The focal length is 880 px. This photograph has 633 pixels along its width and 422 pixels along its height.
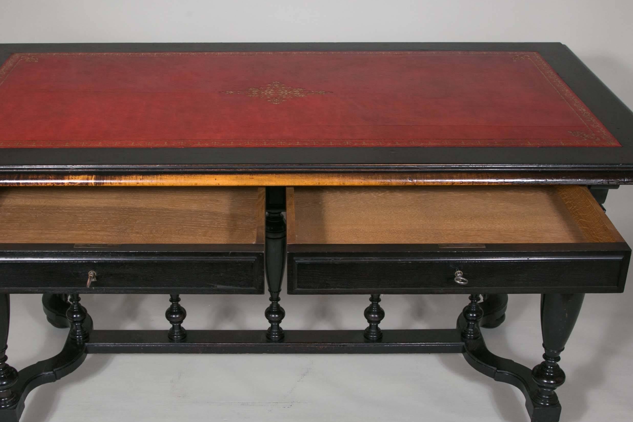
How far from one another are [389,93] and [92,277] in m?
0.92

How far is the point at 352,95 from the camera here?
229 cm

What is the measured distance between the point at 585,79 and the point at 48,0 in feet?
5.71

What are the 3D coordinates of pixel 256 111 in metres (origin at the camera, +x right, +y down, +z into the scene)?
(-0.15, -0.25, 2.18)

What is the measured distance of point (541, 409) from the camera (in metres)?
2.20

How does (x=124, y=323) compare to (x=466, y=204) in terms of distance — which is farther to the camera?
(x=124, y=323)

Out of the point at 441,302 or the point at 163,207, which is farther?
the point at 441,302

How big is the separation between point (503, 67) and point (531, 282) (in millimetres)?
825

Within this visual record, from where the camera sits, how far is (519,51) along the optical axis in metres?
2.63

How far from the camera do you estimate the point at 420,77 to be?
2.43 meters

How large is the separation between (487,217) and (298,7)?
1.20 metres

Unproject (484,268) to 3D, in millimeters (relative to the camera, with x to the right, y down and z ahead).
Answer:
(358, 123, 1889)

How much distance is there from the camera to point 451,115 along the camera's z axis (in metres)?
2.19

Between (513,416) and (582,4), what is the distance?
1.46m

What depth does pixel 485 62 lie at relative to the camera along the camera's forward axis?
254cm

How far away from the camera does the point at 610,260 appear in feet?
6.13

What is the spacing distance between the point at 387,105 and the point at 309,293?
61 centimetres

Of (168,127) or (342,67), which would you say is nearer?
(168,127)

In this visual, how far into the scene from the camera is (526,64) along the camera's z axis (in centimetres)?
254

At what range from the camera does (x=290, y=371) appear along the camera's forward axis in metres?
2.52

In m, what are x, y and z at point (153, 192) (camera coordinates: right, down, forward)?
(-0.42, -0.05, 2.22)
